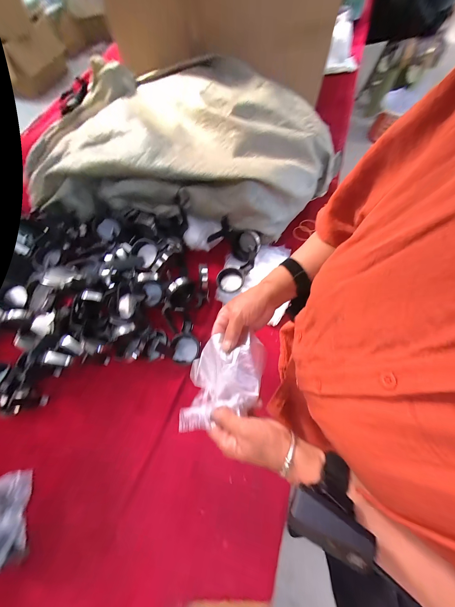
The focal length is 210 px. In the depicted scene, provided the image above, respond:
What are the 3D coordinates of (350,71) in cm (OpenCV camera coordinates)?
(46.3, -86.9, 77.8)

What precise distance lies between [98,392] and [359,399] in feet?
1.581

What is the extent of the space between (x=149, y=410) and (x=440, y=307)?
0.475m

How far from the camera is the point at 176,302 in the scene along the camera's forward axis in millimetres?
498

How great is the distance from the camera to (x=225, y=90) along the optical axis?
503mm

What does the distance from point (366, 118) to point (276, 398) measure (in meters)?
2.120

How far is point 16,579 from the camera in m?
0.347

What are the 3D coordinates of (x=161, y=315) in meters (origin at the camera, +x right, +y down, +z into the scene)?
(-0.156, 0.029, 0.489)

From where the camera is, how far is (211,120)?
20.02 inches

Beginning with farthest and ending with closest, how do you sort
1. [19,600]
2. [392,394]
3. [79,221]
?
[79,221], [19,600], [392,394]

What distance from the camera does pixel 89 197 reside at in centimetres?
56.9

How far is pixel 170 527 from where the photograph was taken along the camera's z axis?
0.362 metres

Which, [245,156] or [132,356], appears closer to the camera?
[132,356]

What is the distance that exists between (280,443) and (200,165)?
55.8cm

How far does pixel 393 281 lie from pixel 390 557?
249mm

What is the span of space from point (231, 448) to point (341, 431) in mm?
128

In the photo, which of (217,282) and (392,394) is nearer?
(392,394)

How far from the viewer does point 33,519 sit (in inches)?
14.77

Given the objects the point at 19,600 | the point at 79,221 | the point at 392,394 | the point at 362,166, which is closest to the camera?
the point at 392,394

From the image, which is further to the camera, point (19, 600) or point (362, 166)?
point (19, 600)

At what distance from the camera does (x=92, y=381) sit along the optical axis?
450 millimetres

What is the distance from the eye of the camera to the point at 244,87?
505 millimetres

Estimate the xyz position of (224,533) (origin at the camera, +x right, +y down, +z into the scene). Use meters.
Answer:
(-0.006, 0.404, 0.364)
